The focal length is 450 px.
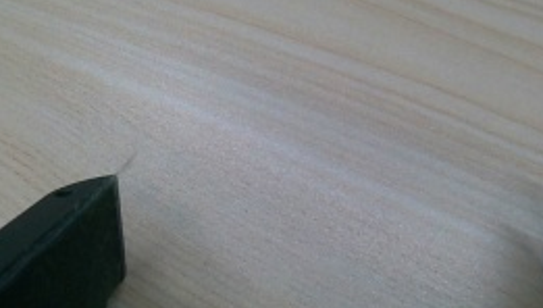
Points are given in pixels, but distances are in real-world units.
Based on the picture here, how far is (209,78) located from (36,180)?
4.9 cm

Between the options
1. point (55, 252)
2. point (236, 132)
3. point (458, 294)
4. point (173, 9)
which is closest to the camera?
point (55, 252)

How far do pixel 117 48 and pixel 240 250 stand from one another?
0.224 feet

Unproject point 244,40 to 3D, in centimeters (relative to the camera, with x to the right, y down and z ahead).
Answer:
(-0.7, -3.2, 12.8)

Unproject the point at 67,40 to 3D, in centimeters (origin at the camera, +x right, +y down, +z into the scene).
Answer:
(-5.7, -3.2, 13.0)

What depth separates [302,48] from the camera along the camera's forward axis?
0.412 feet

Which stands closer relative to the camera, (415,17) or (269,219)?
(269,219)

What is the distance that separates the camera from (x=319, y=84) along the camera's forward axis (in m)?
0.12

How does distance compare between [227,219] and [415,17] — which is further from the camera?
[415,17]

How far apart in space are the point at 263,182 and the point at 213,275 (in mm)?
24

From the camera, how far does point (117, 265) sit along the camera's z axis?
0.301 ft

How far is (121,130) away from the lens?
115mm

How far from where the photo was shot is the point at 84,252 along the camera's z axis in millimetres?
72

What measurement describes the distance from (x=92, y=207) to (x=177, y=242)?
0.03 meters

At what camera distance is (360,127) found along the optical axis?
0.11 meters

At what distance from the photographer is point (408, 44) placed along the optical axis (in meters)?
0.12

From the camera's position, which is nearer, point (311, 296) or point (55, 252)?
point (55, 252)

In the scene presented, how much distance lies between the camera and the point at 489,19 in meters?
0.13

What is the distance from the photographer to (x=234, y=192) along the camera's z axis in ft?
0.35

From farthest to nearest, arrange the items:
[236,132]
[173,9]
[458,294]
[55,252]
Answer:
[173,9] > [236,132] > [458,294] > [55,252]

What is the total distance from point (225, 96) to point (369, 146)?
3.9 cm

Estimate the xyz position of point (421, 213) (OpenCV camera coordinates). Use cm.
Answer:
(3.4, 1.4, 10.2)

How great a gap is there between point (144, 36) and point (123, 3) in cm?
1.5
